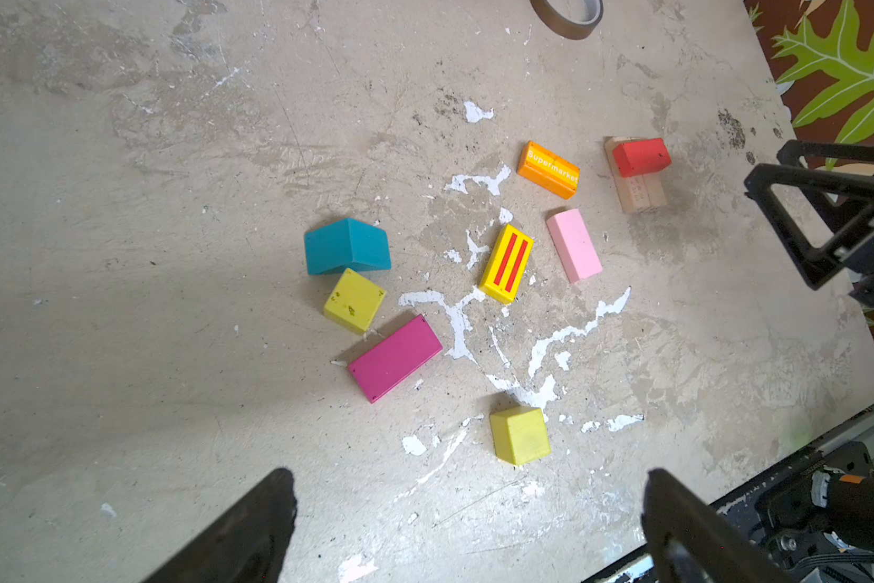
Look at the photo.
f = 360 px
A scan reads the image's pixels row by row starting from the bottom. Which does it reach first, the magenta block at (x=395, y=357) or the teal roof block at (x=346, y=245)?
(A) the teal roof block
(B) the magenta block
(B) the magenta block
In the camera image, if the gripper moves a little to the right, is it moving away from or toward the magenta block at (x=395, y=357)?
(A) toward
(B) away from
(B) away from
